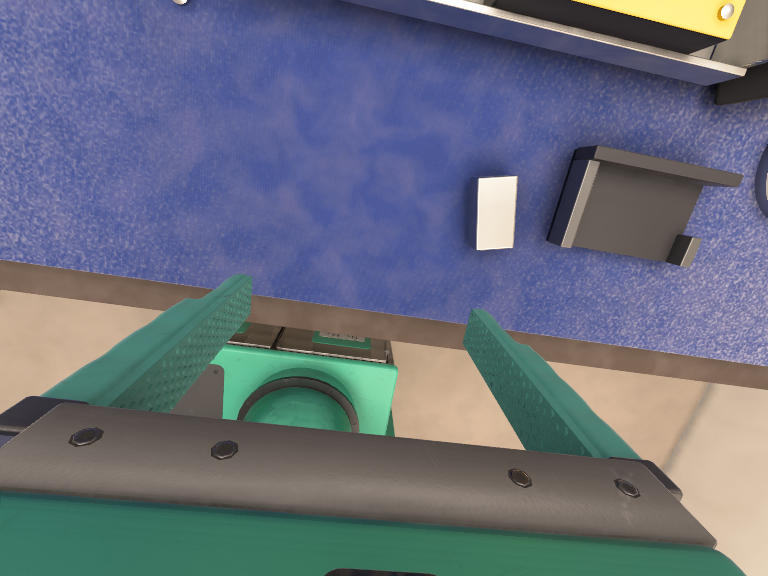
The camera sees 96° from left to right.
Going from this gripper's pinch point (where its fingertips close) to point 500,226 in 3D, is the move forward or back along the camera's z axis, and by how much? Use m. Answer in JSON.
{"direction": "forward", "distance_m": 0.228}

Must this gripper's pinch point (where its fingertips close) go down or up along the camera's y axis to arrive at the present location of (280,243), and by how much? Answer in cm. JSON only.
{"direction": "up", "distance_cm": 7.3}

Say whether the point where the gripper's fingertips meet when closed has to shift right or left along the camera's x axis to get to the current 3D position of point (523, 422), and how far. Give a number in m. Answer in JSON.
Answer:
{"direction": "right", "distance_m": 0.067}

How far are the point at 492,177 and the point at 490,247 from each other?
85mm

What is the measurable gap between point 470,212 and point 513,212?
53 millimetres

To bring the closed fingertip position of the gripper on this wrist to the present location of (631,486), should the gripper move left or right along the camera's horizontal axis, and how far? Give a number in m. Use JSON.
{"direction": "right", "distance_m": 0.065}

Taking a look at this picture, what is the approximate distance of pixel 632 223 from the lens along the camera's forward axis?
0.464 m

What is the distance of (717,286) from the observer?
0.518 m

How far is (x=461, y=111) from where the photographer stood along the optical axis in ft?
1.389

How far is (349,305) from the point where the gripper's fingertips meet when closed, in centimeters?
28.9

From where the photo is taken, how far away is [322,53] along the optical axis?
1.300 feet

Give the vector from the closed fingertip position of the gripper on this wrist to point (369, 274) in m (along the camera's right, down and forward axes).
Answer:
(-0.007, -0.032, 0.274)

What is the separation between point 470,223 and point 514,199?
0.061 m

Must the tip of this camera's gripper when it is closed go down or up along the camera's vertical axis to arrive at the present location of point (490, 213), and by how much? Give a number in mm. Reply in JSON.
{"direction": "up", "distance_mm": 106}

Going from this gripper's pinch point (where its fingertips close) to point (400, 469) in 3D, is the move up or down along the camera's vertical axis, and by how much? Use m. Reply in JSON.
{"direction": "down", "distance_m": 0.022}

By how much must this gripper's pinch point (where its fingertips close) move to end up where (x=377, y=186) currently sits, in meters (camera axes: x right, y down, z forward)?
(0.004, -0.144, 0.238)

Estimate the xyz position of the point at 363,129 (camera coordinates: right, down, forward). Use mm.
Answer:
(-25, -193, 423)

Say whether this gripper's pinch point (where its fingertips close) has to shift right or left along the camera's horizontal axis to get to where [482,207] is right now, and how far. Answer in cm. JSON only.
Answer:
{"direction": "right", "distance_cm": 13.3}

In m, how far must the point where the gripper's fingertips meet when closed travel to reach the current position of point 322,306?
0.312

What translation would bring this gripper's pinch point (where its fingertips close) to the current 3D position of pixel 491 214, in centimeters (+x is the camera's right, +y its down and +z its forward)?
(14.6, -10.5, 22.2)
